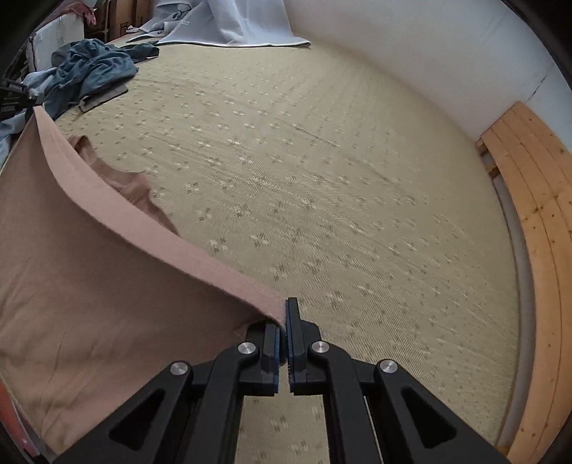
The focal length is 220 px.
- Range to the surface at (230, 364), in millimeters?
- ~69 millimeters
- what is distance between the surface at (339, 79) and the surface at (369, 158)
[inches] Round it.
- ~14 inches
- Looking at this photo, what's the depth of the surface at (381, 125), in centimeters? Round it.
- ~41 centimeters
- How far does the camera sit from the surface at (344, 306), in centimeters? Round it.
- ~22 centimeters
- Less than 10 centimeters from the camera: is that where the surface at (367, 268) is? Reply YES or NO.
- NO
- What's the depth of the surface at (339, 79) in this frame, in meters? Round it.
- ~0.47 meters
